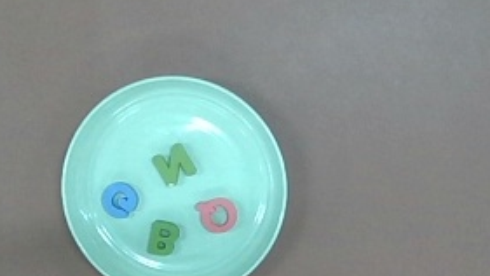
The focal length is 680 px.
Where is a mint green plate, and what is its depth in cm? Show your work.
Location: (175, 187)
Opposite edges: (95, 109), (254, 268)
Size in pixels = √((254 - 95)² + (268 - 109)²) = 225 px
True size ≈ 19.7 cm
Depth = focal length · true size / size in pixels = 680 · 19.7 / 225 = 59.5 cm
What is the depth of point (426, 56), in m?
0.59
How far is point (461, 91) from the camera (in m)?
0.60
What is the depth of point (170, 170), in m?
0.61
